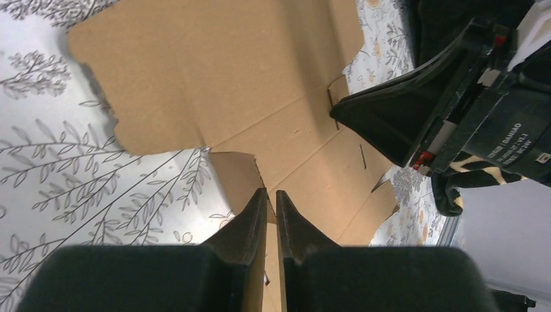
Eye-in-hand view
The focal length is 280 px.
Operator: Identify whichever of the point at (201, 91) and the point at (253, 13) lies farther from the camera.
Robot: Farther: the point at (253, 13)
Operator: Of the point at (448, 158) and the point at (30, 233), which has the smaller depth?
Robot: Pretty sure it's the point at (30, 233).
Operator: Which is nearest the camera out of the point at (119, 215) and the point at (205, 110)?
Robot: The point at (119, 215), by the look of it.
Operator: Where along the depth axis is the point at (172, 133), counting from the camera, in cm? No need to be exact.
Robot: Close to 15 cm.
